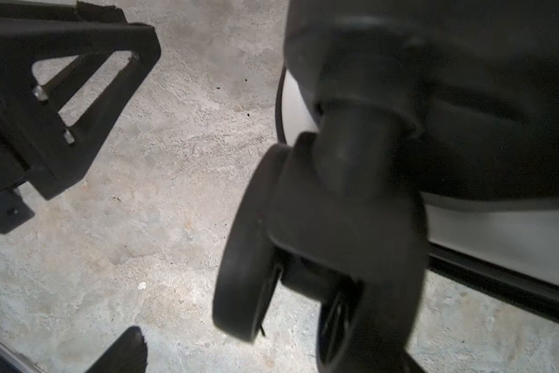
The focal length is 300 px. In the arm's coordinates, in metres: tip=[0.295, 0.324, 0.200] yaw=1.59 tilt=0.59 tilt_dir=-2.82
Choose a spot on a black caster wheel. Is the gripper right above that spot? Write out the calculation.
Black caster wheel: at (250, 268)
Going straight down, the gripper lands at: (285, 250)
Error right in the picture ≈ 0.007 m (as if seen from straight overhead; perspective puts the point's pixel left of the landing spot)
Error up in the picture ≈ 0.027 m (as if seen from straight overhead; perspective puts the point's pixel below the landing spot)
Picture right, in the arm's axes = (cos(yaw), sin(yaw)) = (cos(1.59), sin(1.59)) = (-0.019, 1.000)
Picture up, in the arm's axes = (-sin(yaw), cos(yaw)) = (-1.000, -0.019)
Move = error right × picture right + error up × picture up = 0.007 × (-0.019, 1.000) + 0.027 × (-1.000, -0.019) = (-0.027, 0.006) m
New position = tip + move = (0.295, 0.324) + (-0.027, 0.006) = (0.268, 0.330) m
Distance to move = √((-0.027)² + 0.006²) = 0.028 m
Lined up (within 0.02 m)? 0.028 ≥ 0.02, so no
